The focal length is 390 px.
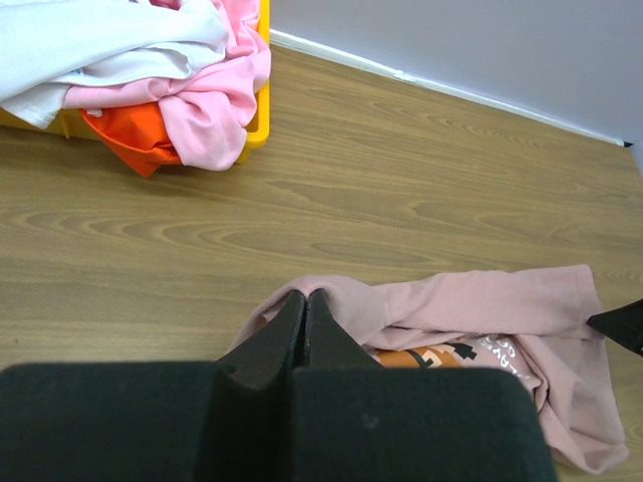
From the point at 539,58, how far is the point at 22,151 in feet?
2.337

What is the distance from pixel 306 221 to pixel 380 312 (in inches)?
5.62

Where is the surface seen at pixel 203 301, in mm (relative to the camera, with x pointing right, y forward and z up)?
(-113, 368, -52)

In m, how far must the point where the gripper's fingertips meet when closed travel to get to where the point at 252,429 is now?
0.098

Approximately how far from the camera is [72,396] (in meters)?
0.032

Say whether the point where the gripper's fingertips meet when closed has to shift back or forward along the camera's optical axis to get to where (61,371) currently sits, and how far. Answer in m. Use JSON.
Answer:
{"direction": "back", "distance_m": 0.116}

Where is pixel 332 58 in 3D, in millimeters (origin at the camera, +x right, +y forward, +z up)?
(12, 583, 278)

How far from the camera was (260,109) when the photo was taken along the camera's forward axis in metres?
0.408

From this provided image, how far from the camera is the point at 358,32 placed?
57.5 centimetres

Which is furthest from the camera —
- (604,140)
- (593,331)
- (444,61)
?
(604,140)

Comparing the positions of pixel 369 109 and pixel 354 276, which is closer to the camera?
pixel 354 276

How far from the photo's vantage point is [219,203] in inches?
16.40

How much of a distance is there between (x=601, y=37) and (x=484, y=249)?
1.285 feet

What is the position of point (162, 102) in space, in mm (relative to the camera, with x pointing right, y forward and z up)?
(-142, 341, 125)

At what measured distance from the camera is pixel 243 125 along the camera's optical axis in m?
0.375

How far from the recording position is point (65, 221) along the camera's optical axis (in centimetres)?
35.4

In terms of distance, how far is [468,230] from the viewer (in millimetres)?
530

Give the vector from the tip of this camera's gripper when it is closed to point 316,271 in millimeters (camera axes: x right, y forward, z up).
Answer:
(-1, 274, -9)

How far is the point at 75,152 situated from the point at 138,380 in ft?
1.418

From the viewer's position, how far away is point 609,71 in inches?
25.69

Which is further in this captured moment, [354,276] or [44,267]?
[354,276]

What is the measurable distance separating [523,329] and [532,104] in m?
0.461

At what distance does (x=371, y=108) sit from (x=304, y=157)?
0.494 ft

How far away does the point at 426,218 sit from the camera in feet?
1.680

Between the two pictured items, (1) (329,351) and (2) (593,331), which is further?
(2) (593,331)

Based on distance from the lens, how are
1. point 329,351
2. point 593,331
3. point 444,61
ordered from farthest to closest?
point 444,61 → point 593,331 → point 329,351

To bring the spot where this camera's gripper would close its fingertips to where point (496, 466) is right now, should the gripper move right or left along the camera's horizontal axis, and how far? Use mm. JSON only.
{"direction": "right", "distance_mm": 19}
